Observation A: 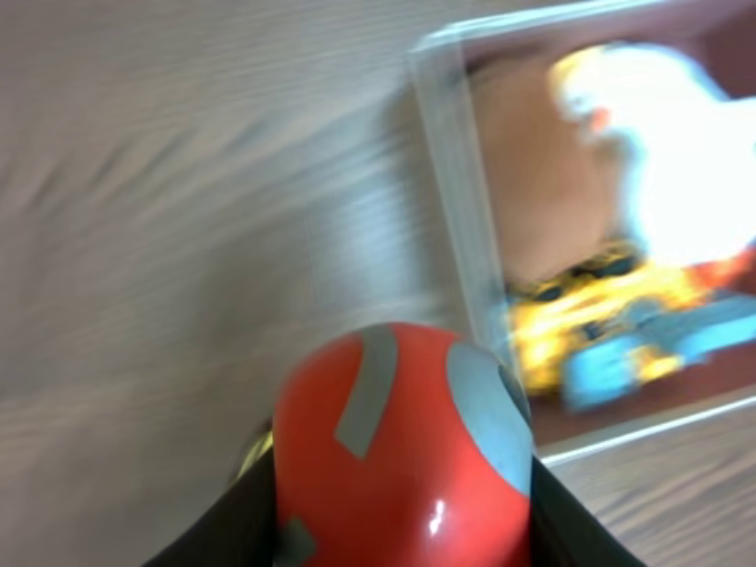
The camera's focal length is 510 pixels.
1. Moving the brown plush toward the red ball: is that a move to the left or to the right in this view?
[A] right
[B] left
B
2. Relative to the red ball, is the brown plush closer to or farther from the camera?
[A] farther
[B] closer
A
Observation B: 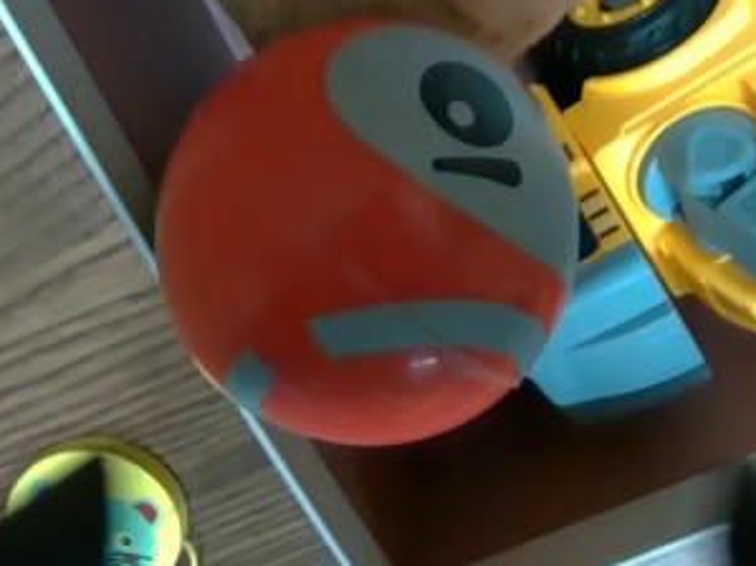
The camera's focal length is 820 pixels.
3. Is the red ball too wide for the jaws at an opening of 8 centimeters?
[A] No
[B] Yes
A
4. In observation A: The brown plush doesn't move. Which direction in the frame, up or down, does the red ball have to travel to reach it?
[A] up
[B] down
A
